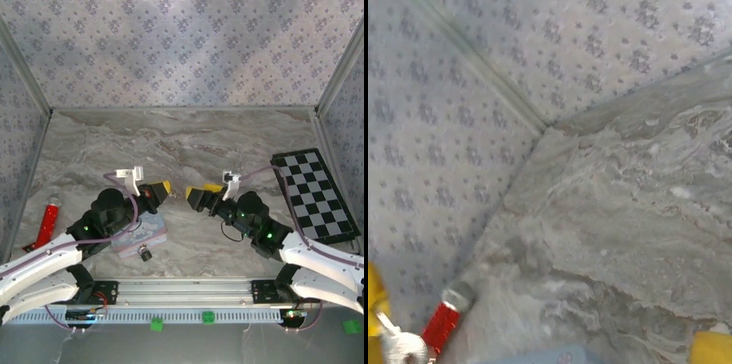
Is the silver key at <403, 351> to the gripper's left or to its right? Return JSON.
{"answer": "left"}
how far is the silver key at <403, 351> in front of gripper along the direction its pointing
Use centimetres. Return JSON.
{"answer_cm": 3.2}
